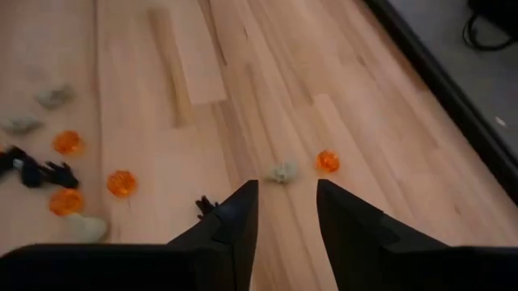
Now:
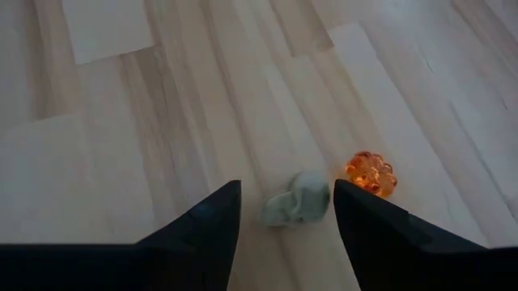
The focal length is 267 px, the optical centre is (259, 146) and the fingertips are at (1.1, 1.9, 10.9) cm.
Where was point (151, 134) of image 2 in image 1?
[227, 140]
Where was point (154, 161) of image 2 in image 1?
[228, 153]
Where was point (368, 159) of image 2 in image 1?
[326, 152]
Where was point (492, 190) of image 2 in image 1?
[388, 172]
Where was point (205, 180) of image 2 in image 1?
[252, 162]
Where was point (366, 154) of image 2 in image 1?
[326, 151]
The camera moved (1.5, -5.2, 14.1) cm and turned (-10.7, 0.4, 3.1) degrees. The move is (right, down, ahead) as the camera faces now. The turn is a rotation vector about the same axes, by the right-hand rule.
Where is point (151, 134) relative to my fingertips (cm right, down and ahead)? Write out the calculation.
Same point in image 1: (227, 140)
Lens distortion: small
Corrected for the turn = (227, 140) rotated by (10.7, -0.4, -3.1) degrees = (223, 91)
Shift in x = 223 - 151 = 72 px
Pixels from centre = 223 - 259 = -36 px
Depth = (focal length * move right - pixels from centre * move ahead) / shift = (267 * 1.5 - (-36) * 14.1) / 72 = (400.5 - (-507.6)) / 72 = 908.1 / 72 = 12.6 cm
Right of the camera = (x - centre x) * depth / focal length = (151 - 259) * 12.6 / 267 = -5.1 cm
Down from the camera = (y - centre y) * depth / focal length = (134 - 146) * 12.6 / 267 = -0.6 cm
From the fingertips = (right, down, depth) - fingertips = (-5.1, -0.6, 12.6) - (1.1, 1.9, 10.9) = (-6.2, -2.5, 1.7) cm
Would closing now pinch that exact spot? no
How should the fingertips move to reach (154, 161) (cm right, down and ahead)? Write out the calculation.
Same point in image 1: (228, 153)
Lens distortion: small
Corrected for the turn = (228, 153) rotated by (10.7, -0.4, -3.1) degrees = (225, 105)
Shift in x = 225 - 154 = 71 px
Pixels from centre = 225 - 259 = -34 px
Depth = (focal length * move right - pixels from centre * move ahead) / shift = (267 * 1.5 - (-34) * 14.1) / 71 = (400.5 - (-479.4)) / 71 = 879.9 / 71 = 12.4 cm
Right of the camera = (x - centre x) * depth / focal length = (154 - 259) * 12.4 / 267 = -4.9 cm
Down from the camera = (y - centre y) * depth / focal length = (161 - 146) * 12.4 / 267 = 0.7 cm
From the fingertips = (right, down, depth) - fingertips = (-4.9, 0.7, 12.4) - (1.1, 1.9, 10.9) = (-6.0, -1.2, 1.5) cm
Would closing now pinch that exact spot? no
